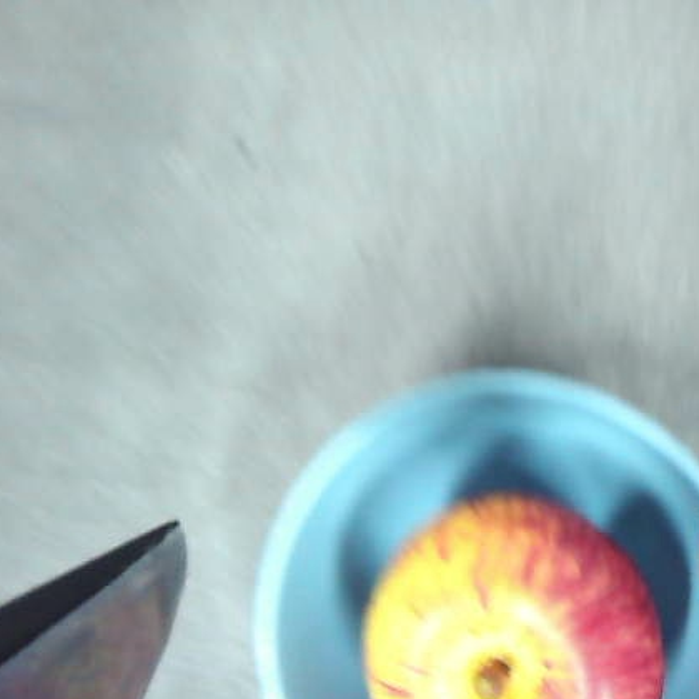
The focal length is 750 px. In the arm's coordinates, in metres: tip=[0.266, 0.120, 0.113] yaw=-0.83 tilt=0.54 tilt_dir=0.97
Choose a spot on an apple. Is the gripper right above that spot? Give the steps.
Apple: at (516, 639)
Spot straight below the gripper: (475, 535)
Offset right in the image ≈ 0.010 m
Offset up in the image ≈ -0.023 m
Image right, in the arm's axes = (cos(yaw), sin(yaw)) = (cos(-0.83), sin(-0.83)) = (0.675, -0.738)
Image up, in the arm's axes = (-sin(yaw), cos(yaw)) = (0.738, 0.675)
Move = offset right × image right + offset up × image up = 0.010 × (0.675, -0.738) + (-0.023) × (0.738, 0.675) = (-0.010, -0.023) m
Goal = tip + move = (0.266, 0.120) + (-0.010, -0.023) = (0.256, 0.097) m
Distance to move = √((-0.010)² + (-0.023)²) = 0.025 m
Lined up (within 0.02 m)? 0.025 ≥ 0.02, so no
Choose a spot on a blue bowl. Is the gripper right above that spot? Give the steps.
Blue bowl: at (327, 583)
Spot straight below the gripper: (475, 535)
Offset right in the image ≈ -0.043 m
Offset up in the image ≈ -0.015 m
Image right, in the arm's axes = (cos(yaw), sin(yaw)) = (cos(-0.83), sin(-0.83)) = (0.675, -0.738)
Image up, in the arm's axes = (-sin(yaw), cos(yaw)) = (0.738, 0.675)
Move = offset right × image right + offset up × image up = -0.043 × (0.675, -0.738) + (-0.015) × (0.738, 0.675) = (-0.040, 0.022) m
Goal = tip + move = (0.266, 0.120) + (-0.040, 0.022) = (0.226, 0.142) m
Distance to move = √((-0.040)² + 0.022²) = 0.046 m
Lined up (within 0.02 m)? 0.046 ≥ 0.02, so no
